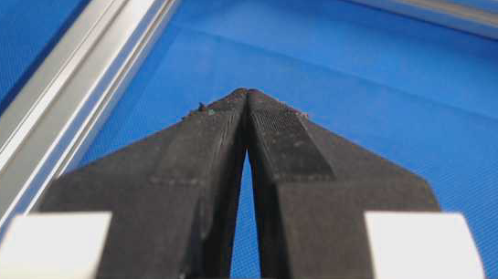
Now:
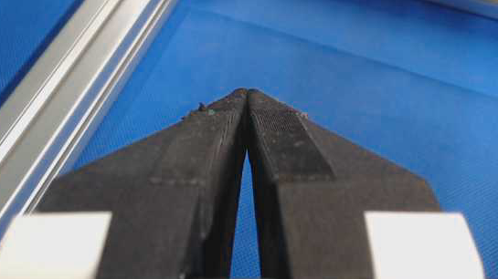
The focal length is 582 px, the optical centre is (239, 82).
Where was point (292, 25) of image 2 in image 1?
[284, 43]
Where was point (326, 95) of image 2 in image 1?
[317, 114]
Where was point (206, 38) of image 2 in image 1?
[198, 57]
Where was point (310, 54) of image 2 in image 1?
[301, 72]
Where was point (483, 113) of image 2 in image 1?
[475, 133]
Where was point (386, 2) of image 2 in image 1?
[378, 21]
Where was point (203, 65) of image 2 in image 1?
[194, 83]
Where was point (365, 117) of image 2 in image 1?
[356, 136]
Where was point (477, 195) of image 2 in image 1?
[468, 216]
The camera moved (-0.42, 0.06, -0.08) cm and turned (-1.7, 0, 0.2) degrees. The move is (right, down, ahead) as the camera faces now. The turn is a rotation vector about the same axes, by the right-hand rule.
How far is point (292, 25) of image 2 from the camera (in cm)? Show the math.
Match in image 1: (284, 43)
Lens distortion: small
Corrected for the turn = (284, 43) rotated by (1.7, 0, -0.2) degrees = (284, 25)
Disparity in x = 284 − 292 = -8 px, too small to triangulate
Estimated depth ≈ 30.1 cm
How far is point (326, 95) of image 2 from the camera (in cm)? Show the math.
Match in image 1: (317, 114)
Lens distortion: small
Corrected for the turn = (317, 114) rotated by (1.7, 0, -0.2) degrees = (317, 96)
Disparity in x = 317 − 326 = -9 px, too small to triangulate
Estimated depth ≈ 27.3 cm
